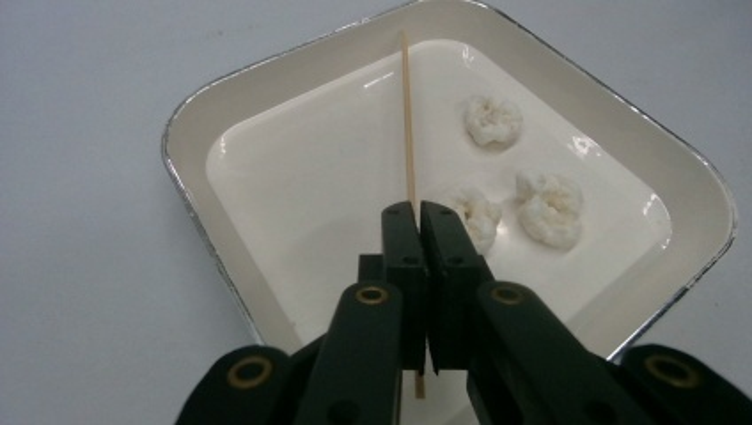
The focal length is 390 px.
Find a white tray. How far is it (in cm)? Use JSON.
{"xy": [282, 140], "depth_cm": 15.2}
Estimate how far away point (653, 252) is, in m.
0.13
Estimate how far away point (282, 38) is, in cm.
18.7
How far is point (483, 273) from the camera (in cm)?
7.7
